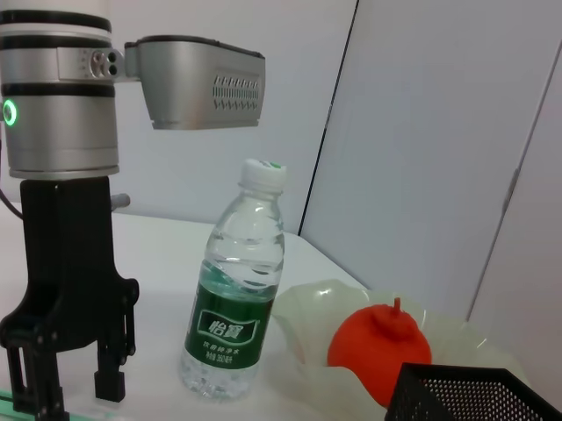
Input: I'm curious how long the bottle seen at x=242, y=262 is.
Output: 17.9cm
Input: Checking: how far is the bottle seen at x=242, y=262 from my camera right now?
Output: 37.6cm
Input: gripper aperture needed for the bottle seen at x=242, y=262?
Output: 5.8cm
